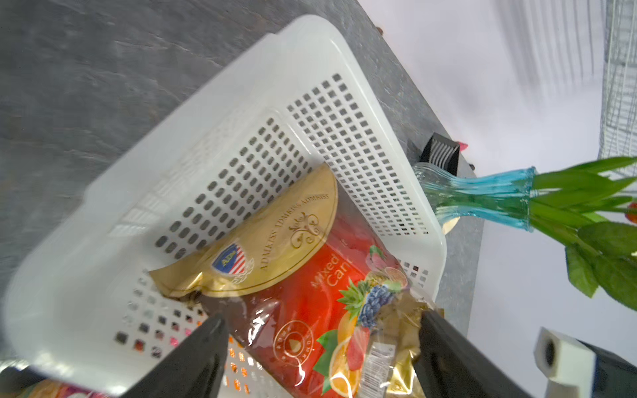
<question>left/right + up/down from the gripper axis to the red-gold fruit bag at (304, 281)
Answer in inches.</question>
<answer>left 0.6, down 2.3</answer>
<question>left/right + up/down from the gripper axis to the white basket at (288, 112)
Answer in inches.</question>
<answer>left 1.4, up 2.1</answer>
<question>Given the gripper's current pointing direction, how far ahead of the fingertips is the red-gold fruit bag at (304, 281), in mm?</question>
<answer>78</answer>
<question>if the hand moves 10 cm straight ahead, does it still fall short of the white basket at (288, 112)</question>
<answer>yep</answer>
